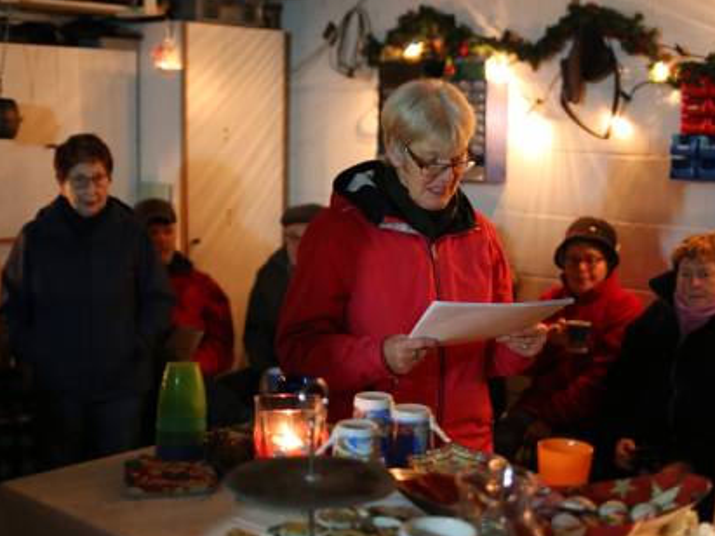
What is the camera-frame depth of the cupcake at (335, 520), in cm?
160.8
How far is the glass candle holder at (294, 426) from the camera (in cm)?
192.7
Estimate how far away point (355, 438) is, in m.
1.850
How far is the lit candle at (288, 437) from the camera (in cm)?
191.7
